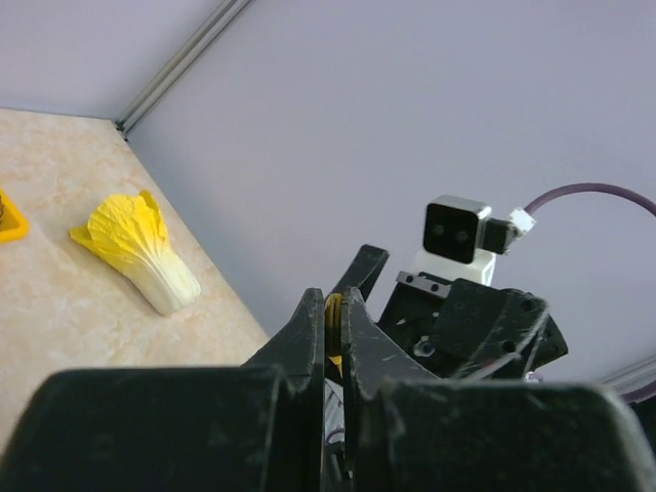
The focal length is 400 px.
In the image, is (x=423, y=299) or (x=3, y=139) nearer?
(x=423, y=299)

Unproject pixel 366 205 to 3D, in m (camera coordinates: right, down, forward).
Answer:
(0.067, -0.084, 0.818)

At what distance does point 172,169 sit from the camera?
91.0 centimetres

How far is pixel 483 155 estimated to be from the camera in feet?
2.441

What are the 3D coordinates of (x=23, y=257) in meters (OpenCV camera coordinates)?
(-0.411, 0.015, 0.524)

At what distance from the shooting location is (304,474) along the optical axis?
0.212 ft

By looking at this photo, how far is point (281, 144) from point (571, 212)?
577 mm

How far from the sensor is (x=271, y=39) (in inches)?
31.33

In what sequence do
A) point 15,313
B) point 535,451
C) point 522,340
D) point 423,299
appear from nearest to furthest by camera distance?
point 535,451 < point 522,340 < point 423,299 < point 15,313

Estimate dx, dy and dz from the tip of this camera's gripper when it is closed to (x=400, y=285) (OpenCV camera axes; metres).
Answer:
(0.050, 0.010, 0.157)

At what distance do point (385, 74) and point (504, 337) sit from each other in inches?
25.72

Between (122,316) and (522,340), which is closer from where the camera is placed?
(522,340)

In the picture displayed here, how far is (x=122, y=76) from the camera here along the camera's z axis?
77.5 centimetres

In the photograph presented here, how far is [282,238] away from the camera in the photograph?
878 millimetres

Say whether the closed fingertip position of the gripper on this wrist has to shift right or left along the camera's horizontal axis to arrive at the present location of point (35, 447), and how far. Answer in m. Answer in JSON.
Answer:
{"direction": "left", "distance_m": 0.024}

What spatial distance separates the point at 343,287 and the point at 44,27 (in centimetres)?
62.8

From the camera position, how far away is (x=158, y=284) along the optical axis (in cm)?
61.6

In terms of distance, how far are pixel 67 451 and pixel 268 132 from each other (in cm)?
85.4

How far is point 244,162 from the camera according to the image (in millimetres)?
863

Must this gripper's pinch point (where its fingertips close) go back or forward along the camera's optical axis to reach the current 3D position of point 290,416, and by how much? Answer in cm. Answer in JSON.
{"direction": "back", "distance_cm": 10.4}

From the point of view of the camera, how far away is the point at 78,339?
0.521 meters

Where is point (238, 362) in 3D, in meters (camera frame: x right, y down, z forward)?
(-0.176, 0.214, 0.738)

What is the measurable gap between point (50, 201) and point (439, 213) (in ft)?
1.985

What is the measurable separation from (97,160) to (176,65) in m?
0.263

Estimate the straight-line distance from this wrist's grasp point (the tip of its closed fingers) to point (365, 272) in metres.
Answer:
0.139

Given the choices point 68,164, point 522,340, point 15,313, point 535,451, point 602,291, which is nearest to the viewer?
point 535,451

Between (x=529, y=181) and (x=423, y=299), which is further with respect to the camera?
(x=529, y=181)
